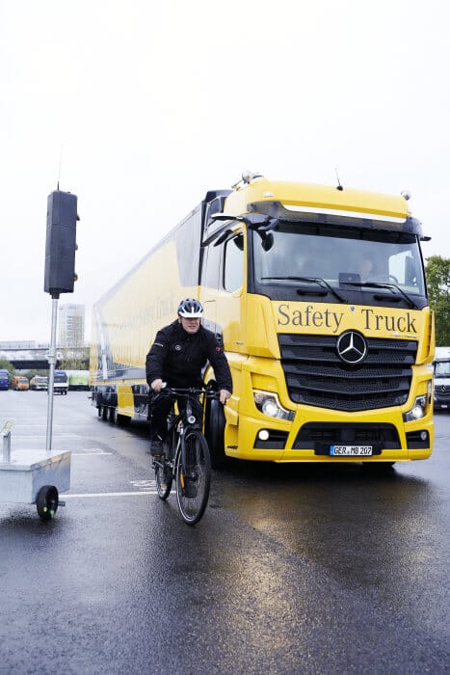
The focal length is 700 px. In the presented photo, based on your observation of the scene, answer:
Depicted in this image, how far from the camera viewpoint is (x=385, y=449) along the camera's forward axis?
8.16 meters

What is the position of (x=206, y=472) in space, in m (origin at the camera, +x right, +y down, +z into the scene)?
(-0.15, 1.09, 5.68)

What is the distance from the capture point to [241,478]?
8.55 meters

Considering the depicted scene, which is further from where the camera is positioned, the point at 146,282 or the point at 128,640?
the point at 146,282

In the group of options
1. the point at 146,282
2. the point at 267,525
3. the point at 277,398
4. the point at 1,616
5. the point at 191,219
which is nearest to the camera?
the point at 1,616

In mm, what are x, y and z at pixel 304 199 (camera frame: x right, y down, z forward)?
(976, -1688, 8586)

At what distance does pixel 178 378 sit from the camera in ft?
21.9

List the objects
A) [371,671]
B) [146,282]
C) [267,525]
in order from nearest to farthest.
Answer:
[371,671] → [267,525] → [146,282]

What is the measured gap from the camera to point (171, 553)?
16.2ft

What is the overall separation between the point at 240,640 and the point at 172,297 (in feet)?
29.1

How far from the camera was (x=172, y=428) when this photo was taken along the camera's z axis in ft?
21.8

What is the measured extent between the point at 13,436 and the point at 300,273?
9746mm

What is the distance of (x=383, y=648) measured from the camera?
3230 mm

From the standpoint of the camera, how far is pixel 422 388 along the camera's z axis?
8.43 meters

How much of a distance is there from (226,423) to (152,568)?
382 cm

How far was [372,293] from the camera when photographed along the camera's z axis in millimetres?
8289

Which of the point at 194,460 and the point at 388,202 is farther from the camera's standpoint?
the point at 388,202

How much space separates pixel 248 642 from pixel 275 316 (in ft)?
16.1

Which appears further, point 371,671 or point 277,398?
point 277,398

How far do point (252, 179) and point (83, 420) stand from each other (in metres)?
14.5

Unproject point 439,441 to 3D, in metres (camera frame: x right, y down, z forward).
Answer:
(4.45, 2.15, 14.57)

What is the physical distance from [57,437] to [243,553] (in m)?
10.8

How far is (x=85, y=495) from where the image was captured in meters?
7.30
